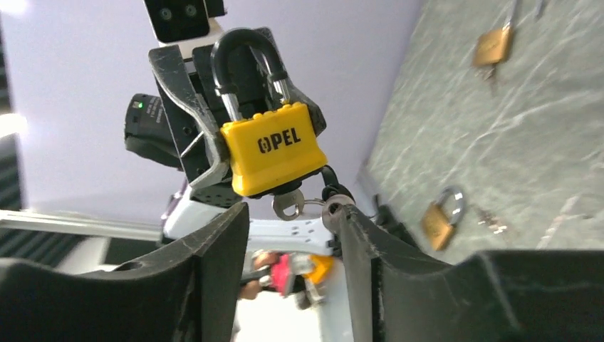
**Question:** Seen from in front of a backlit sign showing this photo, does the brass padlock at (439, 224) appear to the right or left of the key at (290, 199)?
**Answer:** right

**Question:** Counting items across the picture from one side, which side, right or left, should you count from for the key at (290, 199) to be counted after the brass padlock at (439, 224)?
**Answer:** right

